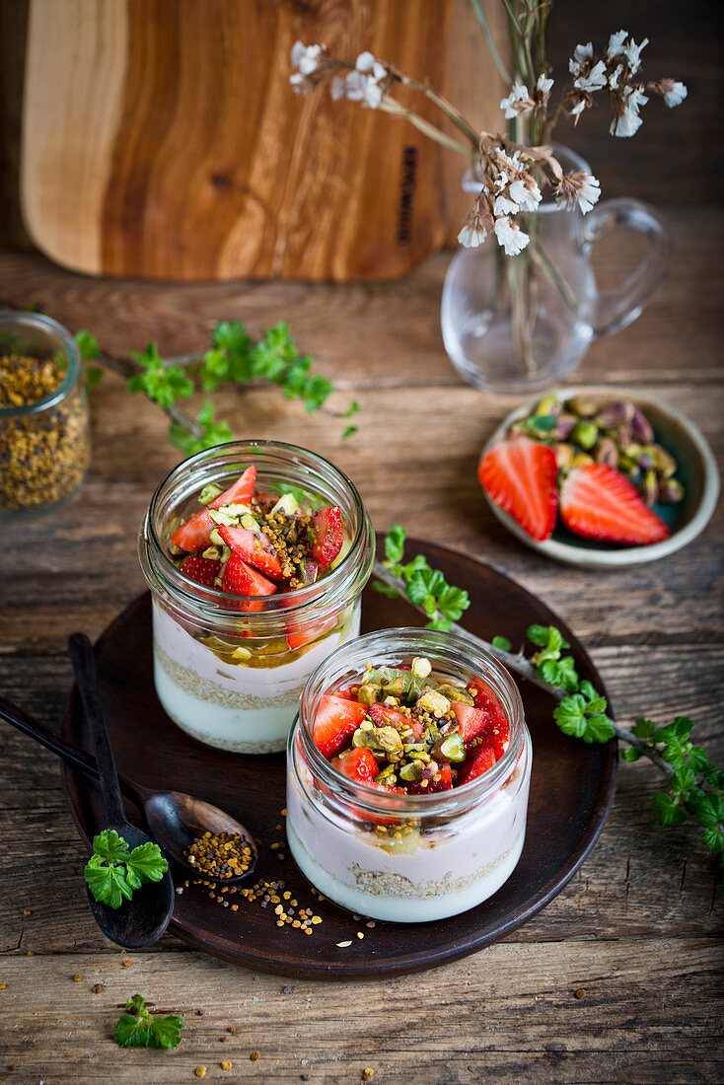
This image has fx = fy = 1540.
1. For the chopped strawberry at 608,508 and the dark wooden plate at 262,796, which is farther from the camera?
the chopped strawberry
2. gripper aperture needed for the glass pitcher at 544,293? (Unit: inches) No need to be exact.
about 4in
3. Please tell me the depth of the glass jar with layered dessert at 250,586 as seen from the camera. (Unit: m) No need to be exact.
about 0.53m
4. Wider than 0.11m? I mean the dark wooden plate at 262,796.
yes
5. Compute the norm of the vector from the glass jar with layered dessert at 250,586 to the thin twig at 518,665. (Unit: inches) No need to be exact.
about 4in
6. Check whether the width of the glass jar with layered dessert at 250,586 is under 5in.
yes
